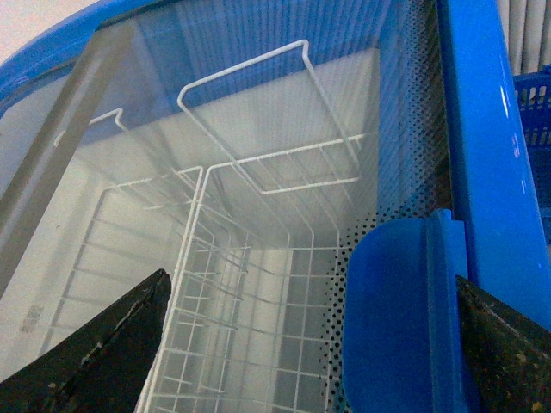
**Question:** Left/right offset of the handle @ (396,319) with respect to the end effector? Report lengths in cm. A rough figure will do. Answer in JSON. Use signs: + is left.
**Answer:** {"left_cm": -3}

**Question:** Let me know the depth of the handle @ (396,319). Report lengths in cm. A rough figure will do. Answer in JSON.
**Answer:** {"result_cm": 11}

